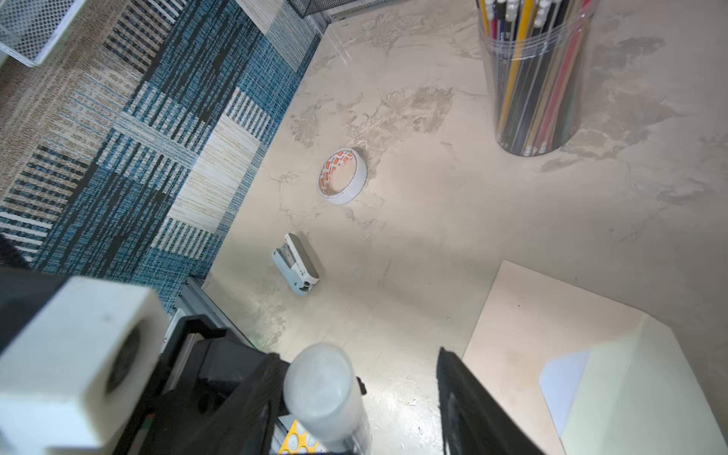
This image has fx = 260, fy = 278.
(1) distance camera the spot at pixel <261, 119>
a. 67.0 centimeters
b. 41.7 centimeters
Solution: a
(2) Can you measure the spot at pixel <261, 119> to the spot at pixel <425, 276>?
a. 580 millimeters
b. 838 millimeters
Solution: a
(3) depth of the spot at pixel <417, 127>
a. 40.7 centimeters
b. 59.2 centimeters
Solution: a
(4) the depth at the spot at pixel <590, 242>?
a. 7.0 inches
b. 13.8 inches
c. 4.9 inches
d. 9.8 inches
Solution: d
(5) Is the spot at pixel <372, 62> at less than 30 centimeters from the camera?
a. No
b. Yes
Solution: a
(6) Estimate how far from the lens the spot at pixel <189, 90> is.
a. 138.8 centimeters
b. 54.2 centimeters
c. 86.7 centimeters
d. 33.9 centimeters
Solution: b
